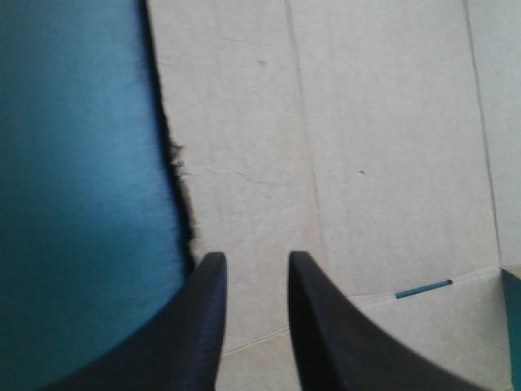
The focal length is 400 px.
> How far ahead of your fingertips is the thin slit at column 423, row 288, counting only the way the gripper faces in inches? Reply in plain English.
5.9 inches ahead.
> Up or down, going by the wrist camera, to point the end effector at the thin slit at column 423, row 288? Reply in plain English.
Should be down.
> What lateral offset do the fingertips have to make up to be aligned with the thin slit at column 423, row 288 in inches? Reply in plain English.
About 4.8 inches right.
